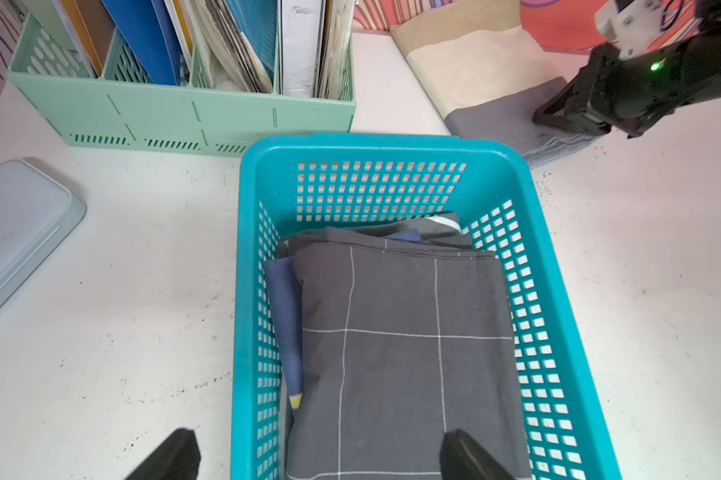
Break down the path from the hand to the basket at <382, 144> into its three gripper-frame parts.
right 5.8 centimetres, up 5.8 centimetres, forward 23.4 centimetres
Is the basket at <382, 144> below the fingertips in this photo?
no
